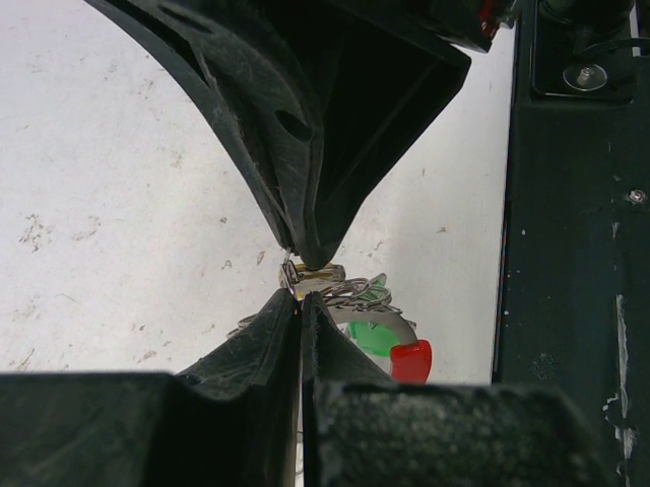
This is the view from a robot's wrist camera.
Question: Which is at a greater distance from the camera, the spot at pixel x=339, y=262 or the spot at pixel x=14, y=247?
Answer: The spot at pixel x=14, y=247

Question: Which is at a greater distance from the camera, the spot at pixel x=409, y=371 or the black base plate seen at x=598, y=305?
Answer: The black base plate seen at x=598, y=305

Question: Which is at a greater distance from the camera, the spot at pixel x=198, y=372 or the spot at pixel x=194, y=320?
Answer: The spot at pixel x=194, y=320

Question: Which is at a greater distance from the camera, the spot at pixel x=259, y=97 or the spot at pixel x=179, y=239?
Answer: The spot at pixel x=179, y=239

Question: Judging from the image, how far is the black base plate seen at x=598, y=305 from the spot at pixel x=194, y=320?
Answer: 0.250 metres

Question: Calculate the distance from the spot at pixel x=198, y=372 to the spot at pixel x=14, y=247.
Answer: 0.346 metres

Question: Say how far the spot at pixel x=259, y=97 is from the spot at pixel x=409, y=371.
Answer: 0.136 metres

